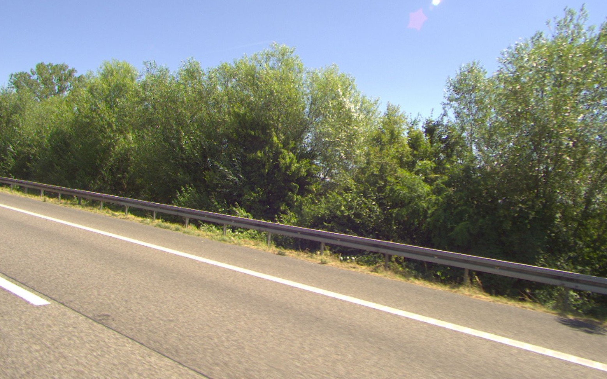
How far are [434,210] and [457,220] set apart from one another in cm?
76

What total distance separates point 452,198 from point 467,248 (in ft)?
6.71

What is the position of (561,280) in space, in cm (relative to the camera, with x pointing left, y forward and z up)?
(-523, 767, -179)

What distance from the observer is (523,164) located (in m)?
11.3

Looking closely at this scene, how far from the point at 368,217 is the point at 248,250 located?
167 inches

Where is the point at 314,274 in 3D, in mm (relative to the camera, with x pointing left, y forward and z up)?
(-239, 8423, -1808)

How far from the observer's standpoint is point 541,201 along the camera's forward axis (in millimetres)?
11007

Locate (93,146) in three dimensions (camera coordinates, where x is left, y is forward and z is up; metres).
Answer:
(13.50, 24.90, 2.62)

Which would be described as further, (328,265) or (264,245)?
(264,245)

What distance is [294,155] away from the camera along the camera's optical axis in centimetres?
1826

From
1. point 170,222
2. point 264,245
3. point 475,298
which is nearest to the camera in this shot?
point 475,298

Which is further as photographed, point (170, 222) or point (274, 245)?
point (170, 222)

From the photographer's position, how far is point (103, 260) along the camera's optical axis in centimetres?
701

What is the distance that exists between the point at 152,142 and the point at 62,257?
14.7m

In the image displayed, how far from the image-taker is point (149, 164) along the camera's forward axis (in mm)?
20576

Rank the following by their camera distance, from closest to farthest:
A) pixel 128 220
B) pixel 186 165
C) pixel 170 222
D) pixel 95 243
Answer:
pixel 95 243, pixel 128 220, pixel 170 222, pixel 186 165

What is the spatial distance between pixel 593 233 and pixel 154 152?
65.3 ft

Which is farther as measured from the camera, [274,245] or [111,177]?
[111,177]

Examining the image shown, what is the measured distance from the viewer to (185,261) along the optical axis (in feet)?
26.2

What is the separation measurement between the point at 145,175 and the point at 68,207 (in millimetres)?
4526

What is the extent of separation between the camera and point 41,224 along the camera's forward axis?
10.8 m

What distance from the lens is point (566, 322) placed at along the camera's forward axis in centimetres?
664

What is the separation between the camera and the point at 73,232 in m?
10.1
